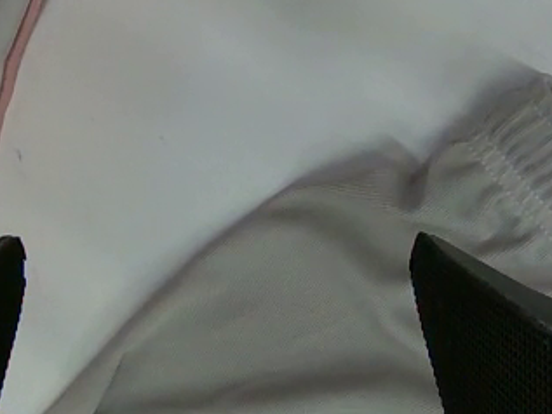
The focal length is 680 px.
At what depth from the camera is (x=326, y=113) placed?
26.8 centimetres

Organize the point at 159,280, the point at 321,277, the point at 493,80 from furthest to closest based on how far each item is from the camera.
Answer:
the point at 159,280, the point at 321,277, the point at 493,80

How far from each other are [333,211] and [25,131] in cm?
14.5

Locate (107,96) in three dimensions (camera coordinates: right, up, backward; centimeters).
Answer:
(-7.4, 4.8, -28.9)

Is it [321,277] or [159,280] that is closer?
[321,277]

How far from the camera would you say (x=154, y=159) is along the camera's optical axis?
28.8 cm

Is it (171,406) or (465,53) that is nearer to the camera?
(465,53)

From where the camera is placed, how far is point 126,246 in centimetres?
29.7

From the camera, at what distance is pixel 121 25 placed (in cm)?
28.3

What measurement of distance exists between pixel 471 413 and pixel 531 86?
0.146m

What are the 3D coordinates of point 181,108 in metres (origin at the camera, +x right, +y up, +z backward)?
(-0.040, 0.041, -0.282)

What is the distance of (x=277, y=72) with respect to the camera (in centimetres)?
27.0

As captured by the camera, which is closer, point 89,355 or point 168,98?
point 168,98

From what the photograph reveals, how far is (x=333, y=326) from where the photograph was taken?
0.274 meters

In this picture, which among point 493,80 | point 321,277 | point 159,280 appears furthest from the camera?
point 159,280

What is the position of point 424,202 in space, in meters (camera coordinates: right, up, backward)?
(0.053, 0.002, -0.249)

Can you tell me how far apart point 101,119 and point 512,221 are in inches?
6.72

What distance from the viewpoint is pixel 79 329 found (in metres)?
0.309

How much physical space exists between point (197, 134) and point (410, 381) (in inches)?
5.05

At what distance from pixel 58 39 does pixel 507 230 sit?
0.657 ft

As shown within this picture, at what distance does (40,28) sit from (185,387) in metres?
0.170

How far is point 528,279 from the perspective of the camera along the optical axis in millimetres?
246

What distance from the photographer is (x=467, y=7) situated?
0.820 ft
